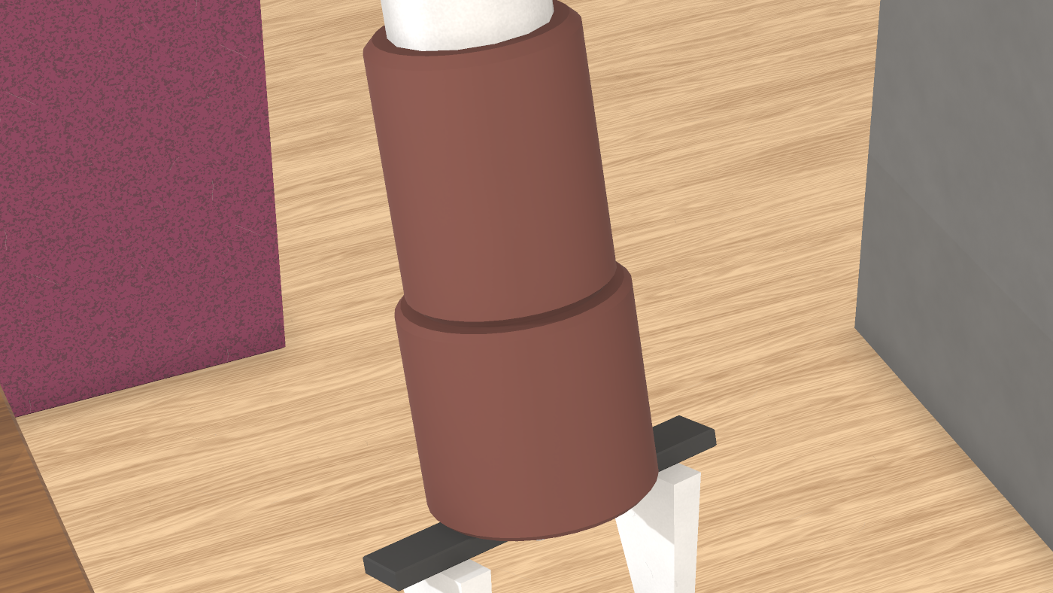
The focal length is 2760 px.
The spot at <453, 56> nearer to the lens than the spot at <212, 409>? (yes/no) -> Yes
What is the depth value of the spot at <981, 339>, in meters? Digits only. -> 2.42
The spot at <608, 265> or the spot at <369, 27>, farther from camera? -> spot at <369, 27>
